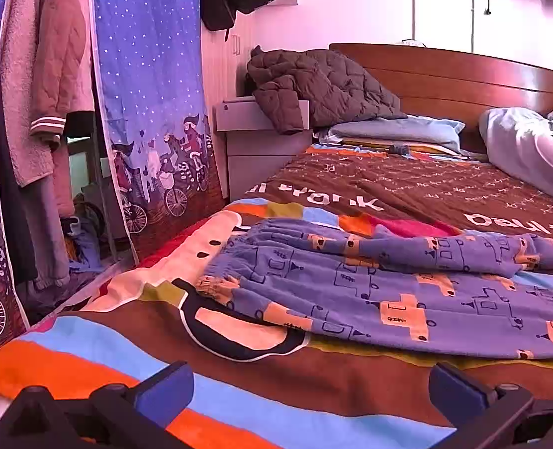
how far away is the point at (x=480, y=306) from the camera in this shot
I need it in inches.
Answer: 12.8 inches
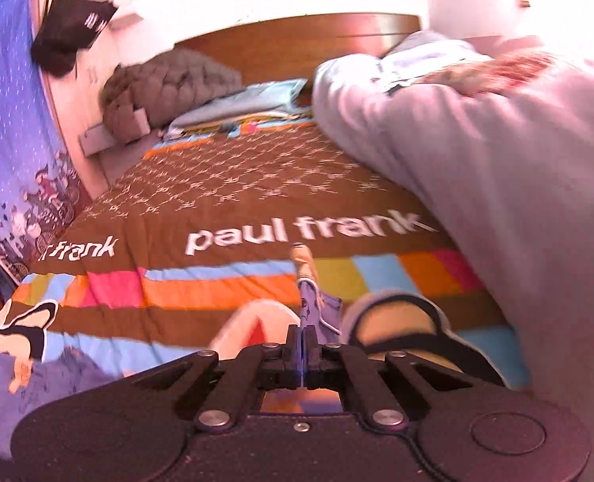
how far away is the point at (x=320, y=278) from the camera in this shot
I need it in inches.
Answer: 15.9 inches
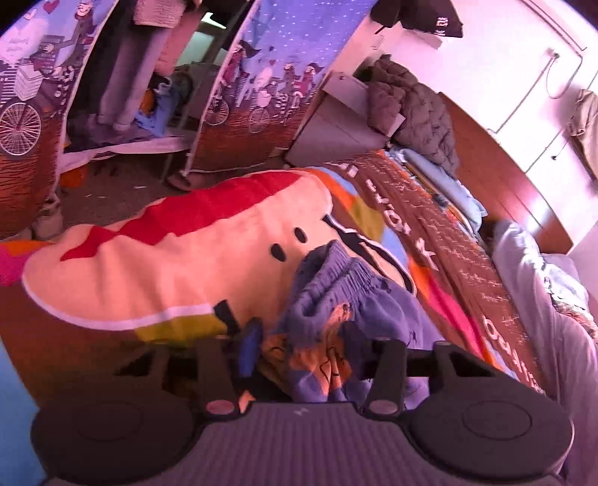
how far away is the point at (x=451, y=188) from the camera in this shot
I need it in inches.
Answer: 50.5 inches
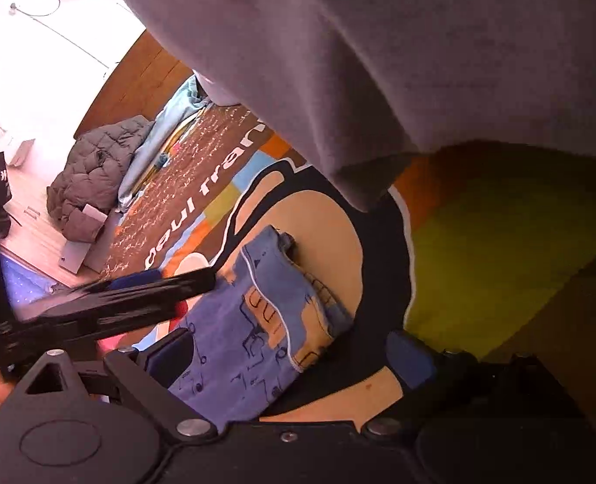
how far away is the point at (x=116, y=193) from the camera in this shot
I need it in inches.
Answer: 56.9 inches
